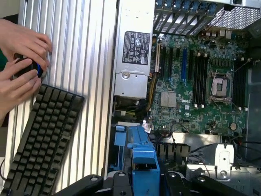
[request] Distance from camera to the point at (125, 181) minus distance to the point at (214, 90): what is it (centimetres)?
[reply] Looks like -37.2 centimeters.
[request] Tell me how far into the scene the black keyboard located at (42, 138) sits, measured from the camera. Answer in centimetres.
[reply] Close to 42.8 centimeters.
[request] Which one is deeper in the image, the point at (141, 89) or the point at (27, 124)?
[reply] The point at (27, 124) is the farther one.
